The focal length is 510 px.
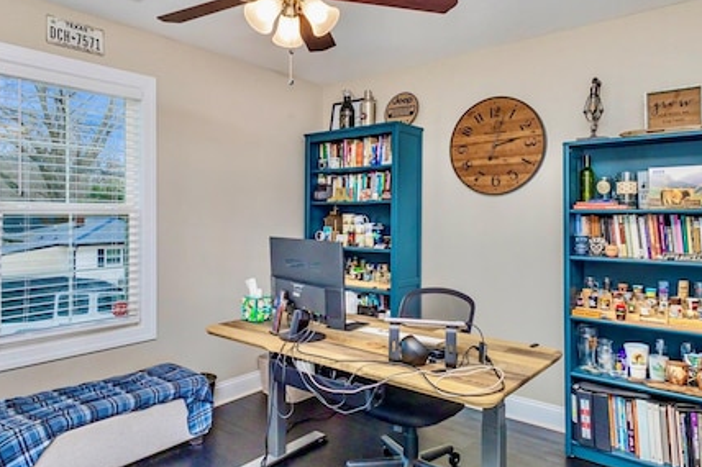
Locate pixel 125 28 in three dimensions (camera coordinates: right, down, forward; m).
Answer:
(-1.41, -1.28, 3.09)

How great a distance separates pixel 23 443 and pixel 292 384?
1227 millimetres

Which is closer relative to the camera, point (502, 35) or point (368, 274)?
point (502, 35)

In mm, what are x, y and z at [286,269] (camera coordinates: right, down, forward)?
(-318, 173, 2463)

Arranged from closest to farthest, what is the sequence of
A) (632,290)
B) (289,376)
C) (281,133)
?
(289,376)
(632,290)
(281,133)

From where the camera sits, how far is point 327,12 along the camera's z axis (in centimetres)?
190

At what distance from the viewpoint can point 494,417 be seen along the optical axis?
77.7 inches

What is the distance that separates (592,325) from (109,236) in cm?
299

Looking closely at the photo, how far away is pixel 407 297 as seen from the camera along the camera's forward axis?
3020 millimetres

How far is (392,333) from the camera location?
206 centimetres

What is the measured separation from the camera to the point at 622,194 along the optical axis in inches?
110

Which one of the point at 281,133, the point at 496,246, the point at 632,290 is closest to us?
the point at 632,290

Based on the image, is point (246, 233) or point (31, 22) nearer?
point (31, 22)

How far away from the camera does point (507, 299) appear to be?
11.4ft

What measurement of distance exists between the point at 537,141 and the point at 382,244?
1.34m

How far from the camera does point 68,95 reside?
9.43 ft

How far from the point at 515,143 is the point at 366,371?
2.12 meters

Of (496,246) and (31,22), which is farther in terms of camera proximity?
(496,246)

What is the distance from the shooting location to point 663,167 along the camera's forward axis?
107 inches

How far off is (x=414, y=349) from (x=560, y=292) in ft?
5.51

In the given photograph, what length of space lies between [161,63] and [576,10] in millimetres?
2574

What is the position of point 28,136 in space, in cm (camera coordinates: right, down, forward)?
(-178, -54, 273)

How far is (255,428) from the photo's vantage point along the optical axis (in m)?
3.26
